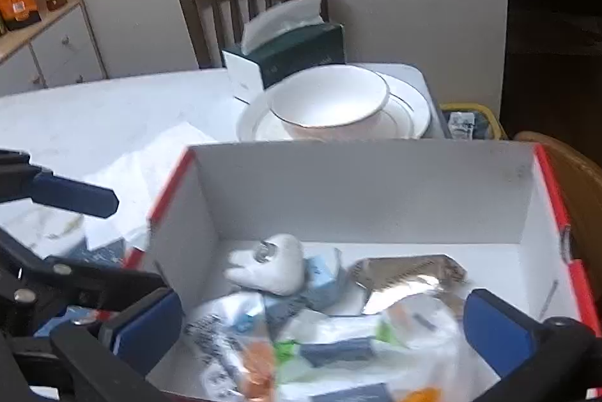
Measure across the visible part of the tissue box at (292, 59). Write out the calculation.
Physical size ≈ 16.3 cm
Edge pixels: (229, 78), (343, 44)
Size in the image = sqrt((343 - 229)^2 + (78 - 44)^2) = 119 px
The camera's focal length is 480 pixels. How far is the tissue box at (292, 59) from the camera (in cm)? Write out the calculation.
Distance from the camera = focal length * physical size / size in the image = 480 * 16.3 / 119 = 65.7 cm
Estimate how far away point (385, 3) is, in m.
1.28
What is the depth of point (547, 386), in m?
0.07
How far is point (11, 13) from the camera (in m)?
1.13
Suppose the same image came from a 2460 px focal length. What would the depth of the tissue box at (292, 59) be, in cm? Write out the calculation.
Distance from the camera = focal length * physical size / size in the image = 2460 * 16.3 / 119 = 337.0 cm
